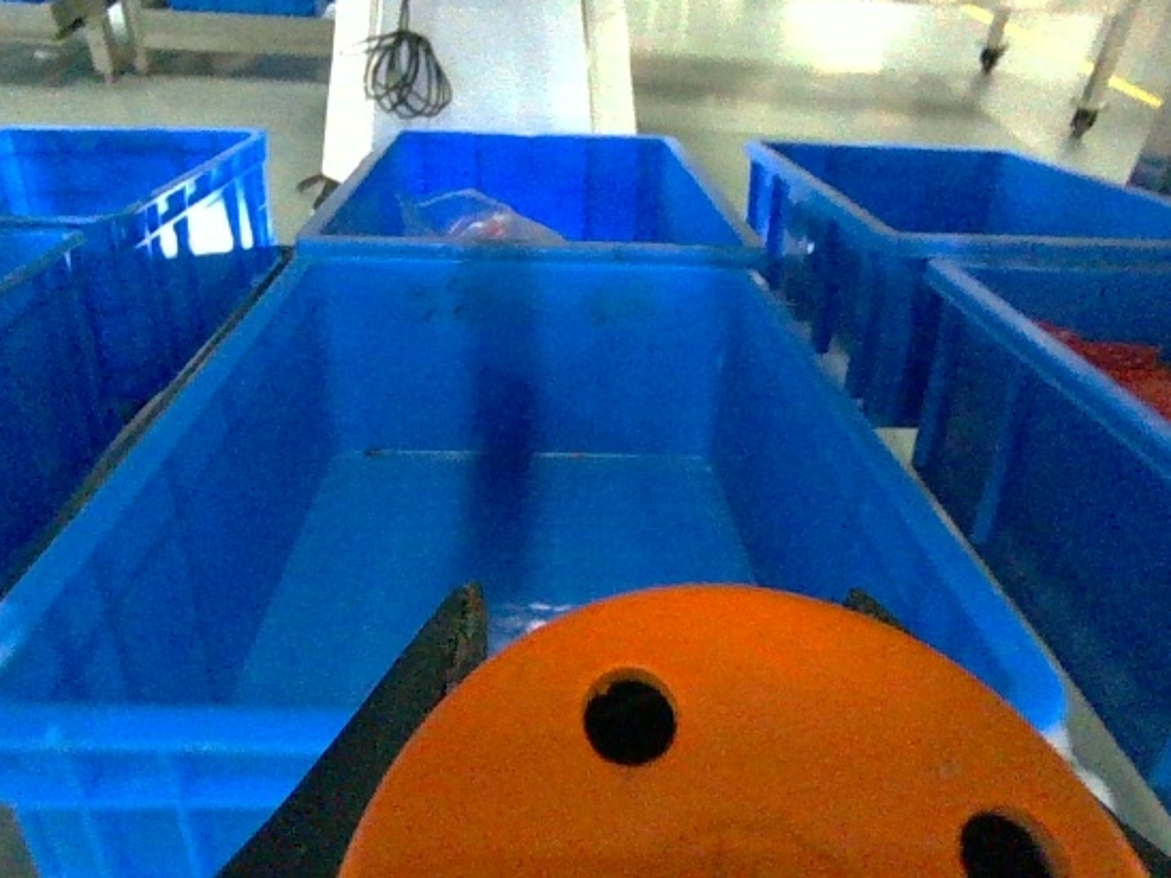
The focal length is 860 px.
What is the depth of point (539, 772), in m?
0.062
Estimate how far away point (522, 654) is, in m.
0.068
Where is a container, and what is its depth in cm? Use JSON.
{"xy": [558, 430], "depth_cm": 66.0}
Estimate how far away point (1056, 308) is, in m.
0.662
